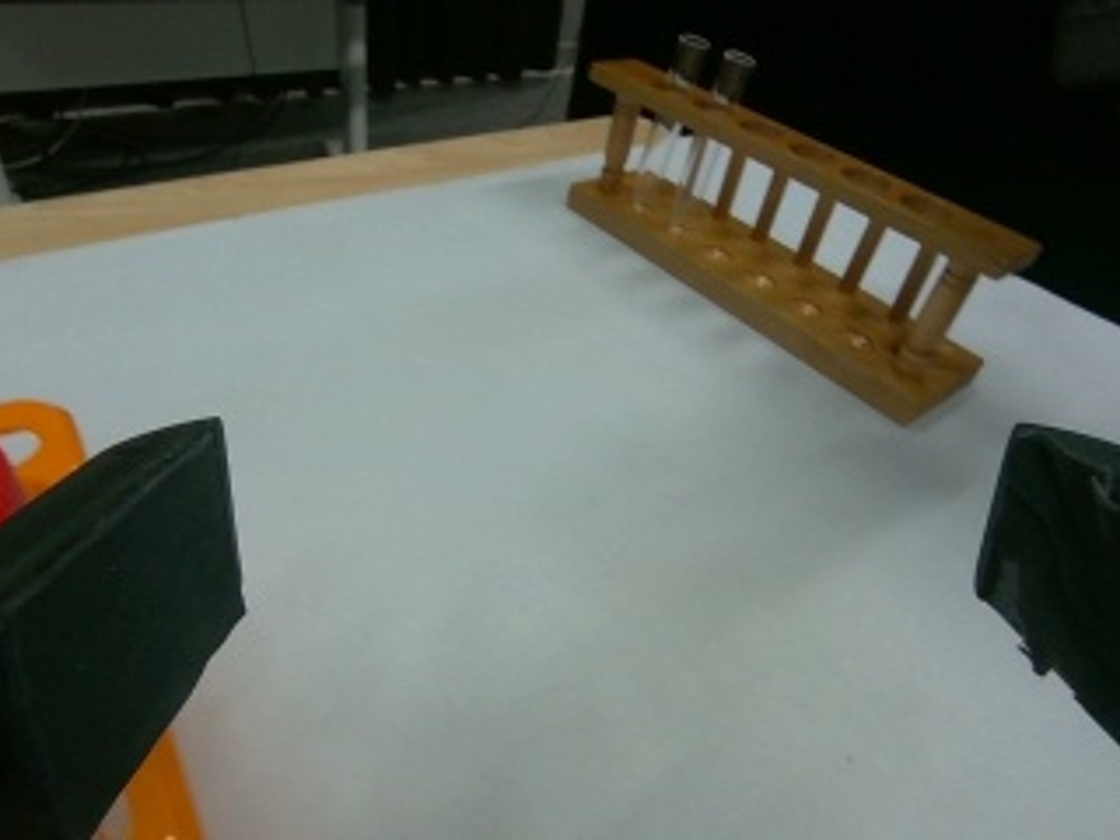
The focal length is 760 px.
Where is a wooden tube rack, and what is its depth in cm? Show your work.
Position in the image: (873, 341)
Opposite edges: (737, 317), (823, 145)
Size in pixels = √((823 − 737)² + (317 − 145)²) = 192 px
Real size ≈ 9.0 cm
Depth = focal length × real size / size in pixels = 760 × 9.0 / 192 = 35.6 cm
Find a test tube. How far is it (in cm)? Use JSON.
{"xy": [680, 64], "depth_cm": 39.1}
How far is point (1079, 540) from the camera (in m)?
0.072
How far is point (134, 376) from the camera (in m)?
0.301
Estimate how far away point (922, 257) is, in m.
0.369
